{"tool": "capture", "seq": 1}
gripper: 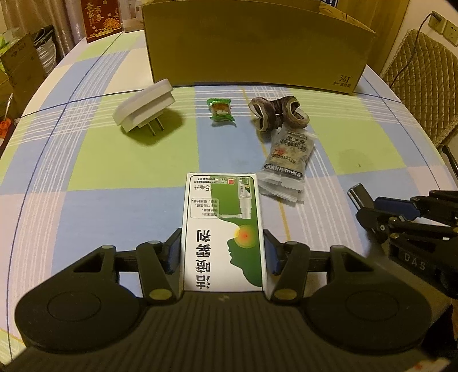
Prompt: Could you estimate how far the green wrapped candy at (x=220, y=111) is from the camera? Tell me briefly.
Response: 24.2 centimeters from the camera.

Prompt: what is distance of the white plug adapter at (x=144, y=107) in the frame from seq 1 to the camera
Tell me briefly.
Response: Looks like 19.4 centimeters.

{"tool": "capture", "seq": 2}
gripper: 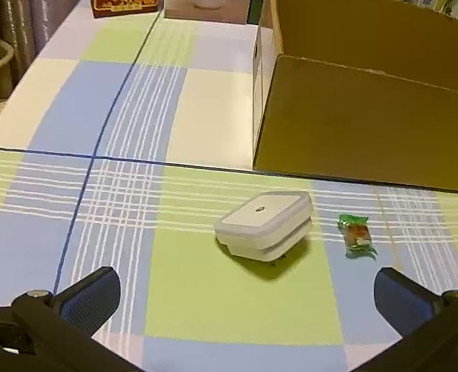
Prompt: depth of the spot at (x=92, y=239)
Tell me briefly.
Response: 31.0 centimeters.

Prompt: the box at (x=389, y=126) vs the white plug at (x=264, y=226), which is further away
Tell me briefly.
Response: Looks like the box.

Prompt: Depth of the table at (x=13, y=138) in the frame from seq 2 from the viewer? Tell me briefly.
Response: Looks like 37.3 centimeters.

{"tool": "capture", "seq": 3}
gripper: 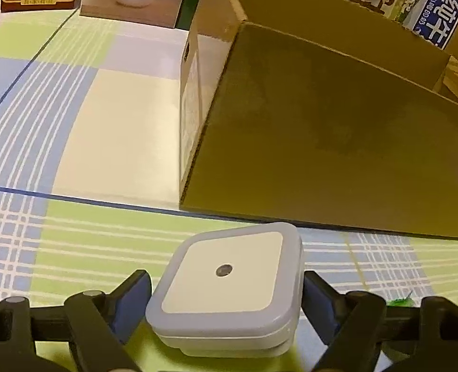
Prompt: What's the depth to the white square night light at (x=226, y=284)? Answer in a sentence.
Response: It's 13.6 centimeters away.

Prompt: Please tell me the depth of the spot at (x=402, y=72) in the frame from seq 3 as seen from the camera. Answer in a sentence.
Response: That's 40.5 centimeters.

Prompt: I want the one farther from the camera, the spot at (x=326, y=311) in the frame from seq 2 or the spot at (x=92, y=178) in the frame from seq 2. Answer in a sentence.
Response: The spot at (x=92, y=178) in the frame from seq 2 is the farther one.

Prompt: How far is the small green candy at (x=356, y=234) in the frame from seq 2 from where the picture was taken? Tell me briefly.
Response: About 33.3 centimeters.

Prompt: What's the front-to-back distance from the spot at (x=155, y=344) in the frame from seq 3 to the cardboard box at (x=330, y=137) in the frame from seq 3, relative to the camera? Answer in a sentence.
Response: The gap is 3.9 centimeters.

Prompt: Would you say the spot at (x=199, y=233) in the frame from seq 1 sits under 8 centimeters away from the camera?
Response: no

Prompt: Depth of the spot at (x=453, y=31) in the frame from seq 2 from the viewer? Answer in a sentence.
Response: That's 45.3 centimeters.

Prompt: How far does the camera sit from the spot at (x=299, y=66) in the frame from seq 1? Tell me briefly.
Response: Estimated at 27.0 centimeters.

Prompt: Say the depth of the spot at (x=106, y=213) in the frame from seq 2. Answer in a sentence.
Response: It's 33.1 centimeters away.

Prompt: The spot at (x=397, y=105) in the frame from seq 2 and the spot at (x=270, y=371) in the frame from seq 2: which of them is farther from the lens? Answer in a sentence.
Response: The spot at (x=397, y=105) in the frame from seq 2 lies farther out.

